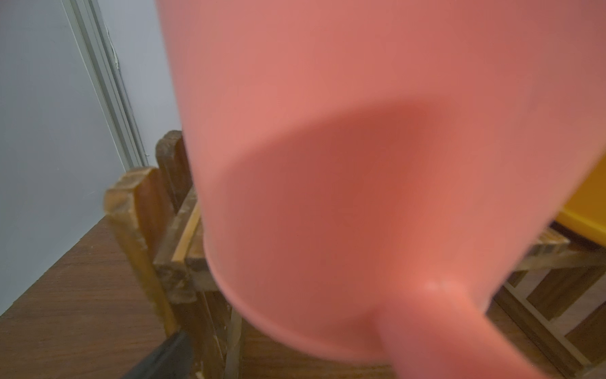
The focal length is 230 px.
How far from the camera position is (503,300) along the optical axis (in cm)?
25.0

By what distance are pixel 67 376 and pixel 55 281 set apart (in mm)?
126

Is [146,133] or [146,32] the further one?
[146,133]

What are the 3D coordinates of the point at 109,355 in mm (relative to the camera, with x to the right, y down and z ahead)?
(-171, 137, 188)

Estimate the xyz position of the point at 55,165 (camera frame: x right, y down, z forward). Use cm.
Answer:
(-33.2, -3.0, 30.2)

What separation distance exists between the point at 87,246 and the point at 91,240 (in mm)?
11

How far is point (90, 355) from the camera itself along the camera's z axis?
0.187 metres

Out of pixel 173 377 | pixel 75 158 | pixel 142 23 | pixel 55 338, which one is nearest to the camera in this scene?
pixel 173 377

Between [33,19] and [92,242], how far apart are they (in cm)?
26.4

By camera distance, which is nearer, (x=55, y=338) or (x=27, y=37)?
(x=55, y=338)

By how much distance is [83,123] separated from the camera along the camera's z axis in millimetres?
347

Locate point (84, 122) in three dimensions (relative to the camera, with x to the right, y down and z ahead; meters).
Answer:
(-0.333, -0.095, 0.349)

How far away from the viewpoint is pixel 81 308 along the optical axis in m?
0.224

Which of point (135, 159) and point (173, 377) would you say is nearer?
point (173, 377)

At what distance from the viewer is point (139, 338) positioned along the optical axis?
0.663ft

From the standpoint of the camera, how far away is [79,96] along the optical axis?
341 mm

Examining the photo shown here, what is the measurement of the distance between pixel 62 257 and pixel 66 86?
0.222 meters

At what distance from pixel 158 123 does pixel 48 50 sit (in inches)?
6.80

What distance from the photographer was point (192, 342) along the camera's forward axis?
0.092 metres

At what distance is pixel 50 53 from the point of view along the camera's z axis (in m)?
0.303

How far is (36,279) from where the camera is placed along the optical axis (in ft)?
0.874

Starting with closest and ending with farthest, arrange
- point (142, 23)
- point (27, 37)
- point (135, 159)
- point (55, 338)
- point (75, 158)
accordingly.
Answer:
point (55, 338) → point (27, 37) → point (75, 158) → point (142, 23) → point (135, 159)

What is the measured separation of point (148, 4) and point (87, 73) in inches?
5.49
